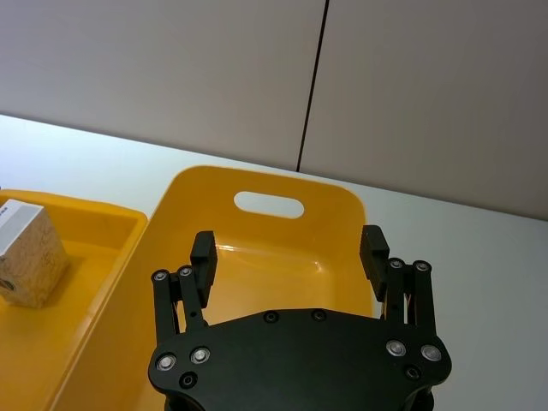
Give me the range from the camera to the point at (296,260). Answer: I'd say 42.6 centimetres.
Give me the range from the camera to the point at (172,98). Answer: I'd say 49.5 centimetres.
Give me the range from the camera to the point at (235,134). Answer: I'd say 51.5 centimetres.
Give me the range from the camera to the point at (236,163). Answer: I'd say 54.9 centimetres.
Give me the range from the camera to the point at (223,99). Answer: I'd say 47.7 centimetres.
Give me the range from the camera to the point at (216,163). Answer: I'd say 54.7 centimetres.
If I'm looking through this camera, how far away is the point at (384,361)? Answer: About 10.2 centimetres.
